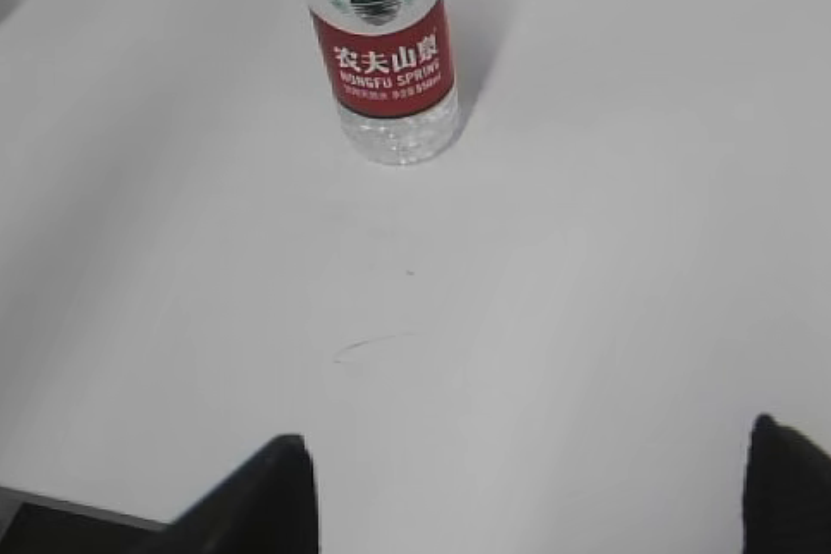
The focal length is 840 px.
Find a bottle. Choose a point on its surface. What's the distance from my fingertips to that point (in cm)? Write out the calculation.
Where the fingertips would meet: pixel (529, 481), depth ≈ 12.1 cm
Bottle: pixel (382, 43), depth ≈ 38.1 cm
Ahead = object depth - fingertip depth = 38.1 - 12.1 = 26.0 cm
Right of the fingertips ≈ -6.8 cm
Down from the fingertips ≈ -14.3 cm
Total distance = √(ahead² + right² + down²) = √(26.0² + (-6.8)² + (-14.3)²) = 30.4 cm
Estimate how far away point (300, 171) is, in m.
0.451
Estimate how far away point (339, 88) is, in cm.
41.4
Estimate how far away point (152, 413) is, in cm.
37.0
